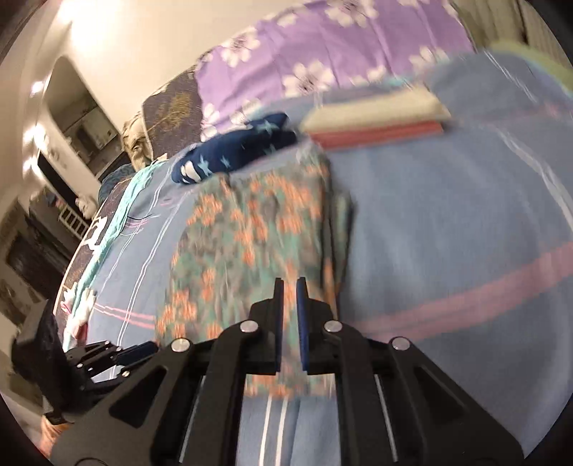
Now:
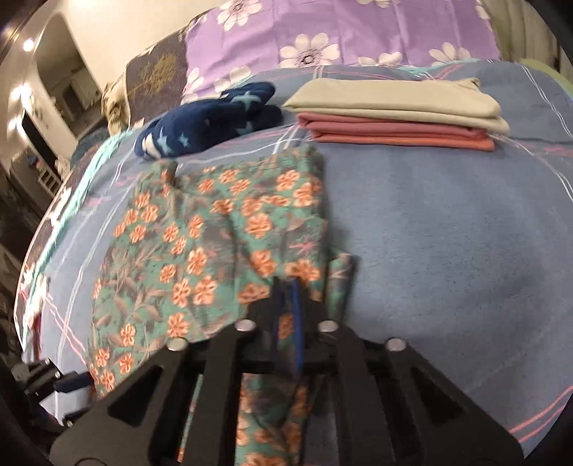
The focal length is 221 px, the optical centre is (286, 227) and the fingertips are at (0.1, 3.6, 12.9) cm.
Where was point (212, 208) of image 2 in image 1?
[265, 195]
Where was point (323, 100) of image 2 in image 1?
[326, 123]
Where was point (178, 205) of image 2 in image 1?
[239, 198]
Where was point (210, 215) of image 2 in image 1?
[265, 199]
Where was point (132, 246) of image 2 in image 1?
[205, 228]
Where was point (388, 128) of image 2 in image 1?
[376, 133]
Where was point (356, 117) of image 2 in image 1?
[352, 130]
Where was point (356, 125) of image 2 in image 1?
[353, 136]
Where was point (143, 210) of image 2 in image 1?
[209, 206]
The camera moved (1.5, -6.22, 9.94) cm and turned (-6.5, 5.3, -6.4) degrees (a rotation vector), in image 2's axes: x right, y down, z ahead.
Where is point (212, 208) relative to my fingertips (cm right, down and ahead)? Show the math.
In image 1: (265, 195)
Lens distortion: small
With the camera's turn undone = (265, 195) rotated by (6.5, -5.3, 6.4) degrees = (249, 165)
Parallax in y = 165 - 208 = -43 px
Pixels from centre = 165 - 227 = -62 px
Depth = (focal length · move down - pixels from centre · move ahead) / parallax = (221 · (-6.22) - (-62) · 9.94) / (-43) = (-1374.62 - (-616.28)) / (-43) = -758.34 / (-43) = 17.6 cm
Right of the camera ≈ -6.1 cm
Down from the camera ≈ -1.6 cm
Offset = (right, down, depth) - fingertips = (-6.1, -1.6, 17.6) - (0.1, 3.6, 12.9) = (-6.2, -5.2, 4.7) cm
Is that point where the fingertips would close? no
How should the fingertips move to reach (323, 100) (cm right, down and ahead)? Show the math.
In image 1: (326, 123)
Lens distortion: too large to triangulate
Depth ≈ 18.4 cm
Right of the camera ≈ 3.6 cm
Down from the camera ≈ -12.2 cm
Offset = (right, down, depth) - fingertips = (3.6, -12.2, 18.4) - (0.1, 3.6, 12.9) = (3.5, -15.8, 5.5) cm
Is that point where the fingertips would close? no
